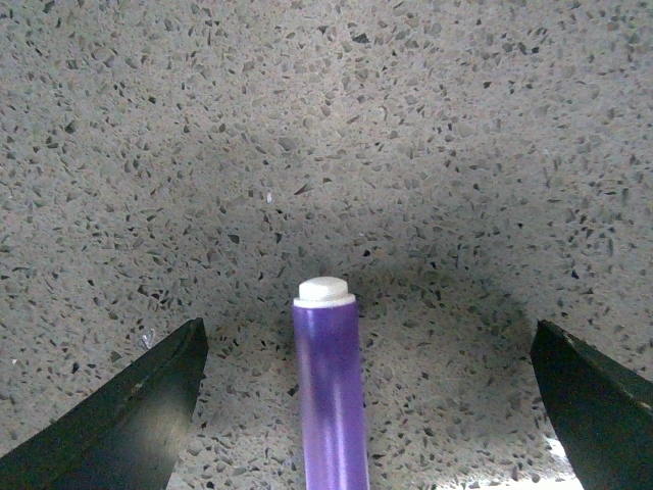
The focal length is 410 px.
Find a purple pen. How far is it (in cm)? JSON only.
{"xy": [324, 310], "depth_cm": 9.2}
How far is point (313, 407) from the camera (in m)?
0.094
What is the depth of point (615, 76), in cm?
10.4
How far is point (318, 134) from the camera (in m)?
0.105
